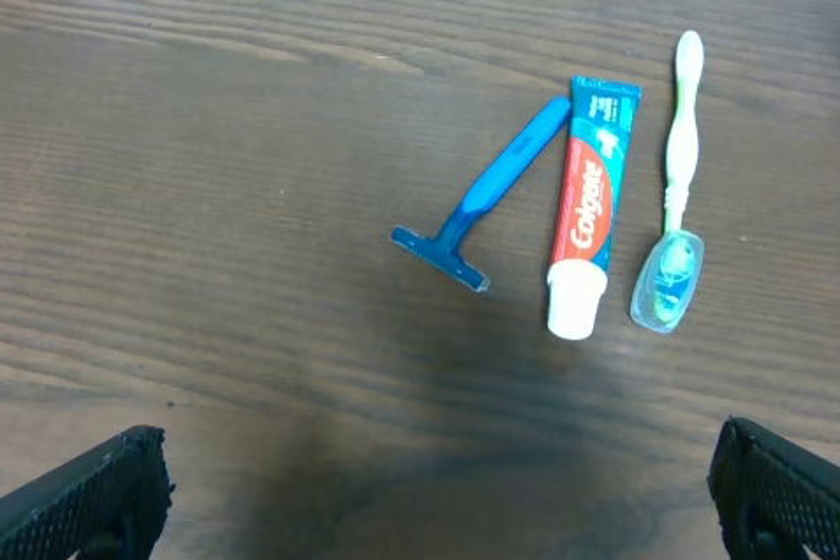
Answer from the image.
How much is the width of the toothpaste tube located at 606,101? 2.1 centimeters
